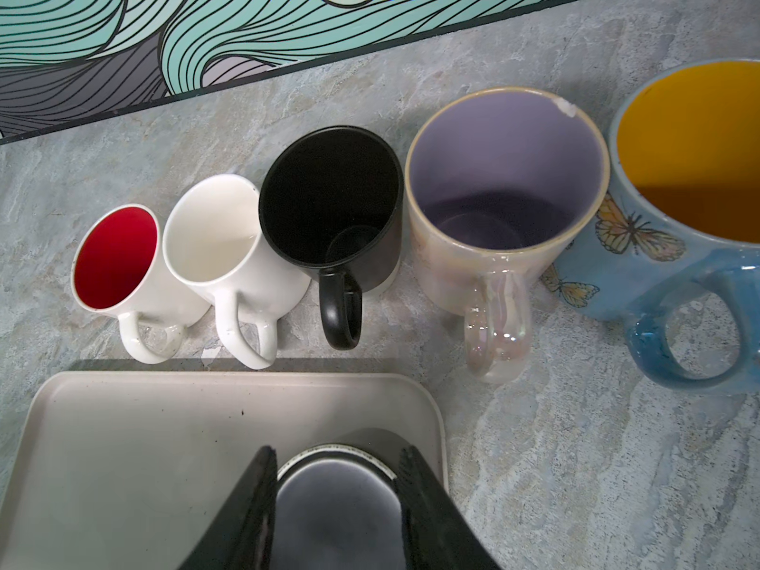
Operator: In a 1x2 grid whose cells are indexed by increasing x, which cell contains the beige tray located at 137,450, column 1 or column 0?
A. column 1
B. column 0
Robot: B
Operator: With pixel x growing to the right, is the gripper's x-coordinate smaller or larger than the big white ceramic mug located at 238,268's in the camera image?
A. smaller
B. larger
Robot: B
